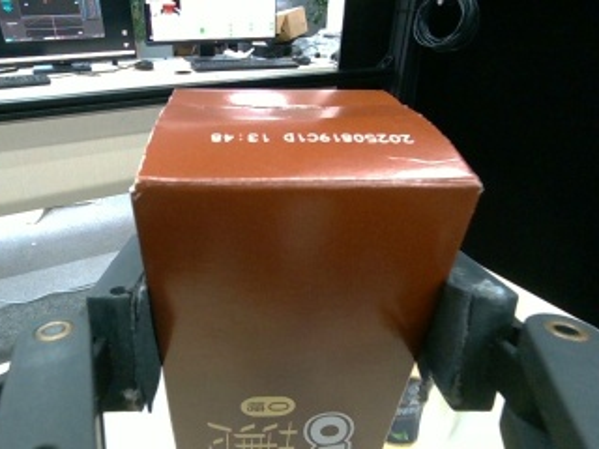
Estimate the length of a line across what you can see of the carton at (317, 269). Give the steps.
Actual size ~ 5.3 cm
Endpoints: (146, 269), (448, 269)
Apparent size = 448 - 146 = 302 px
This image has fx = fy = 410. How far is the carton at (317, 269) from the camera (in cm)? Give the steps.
Distance = focal length * actual size / apparent size = 410 * 5.3 / 302 = 7.2 cm
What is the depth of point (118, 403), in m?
0.075
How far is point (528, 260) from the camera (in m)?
1.138
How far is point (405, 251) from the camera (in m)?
0.070
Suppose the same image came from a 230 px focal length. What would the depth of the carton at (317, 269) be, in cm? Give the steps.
Distance = focal length * actual size / apparent size = 230 * 5.3 / 302 = 4.0 cm
